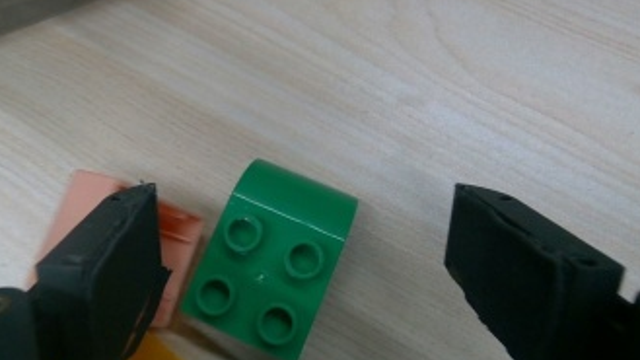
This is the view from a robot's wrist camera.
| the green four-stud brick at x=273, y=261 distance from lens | 4.2 in |
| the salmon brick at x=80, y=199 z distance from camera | 3.9 in |
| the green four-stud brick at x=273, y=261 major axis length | 1.8 in |
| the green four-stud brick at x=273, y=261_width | 1.2 in |
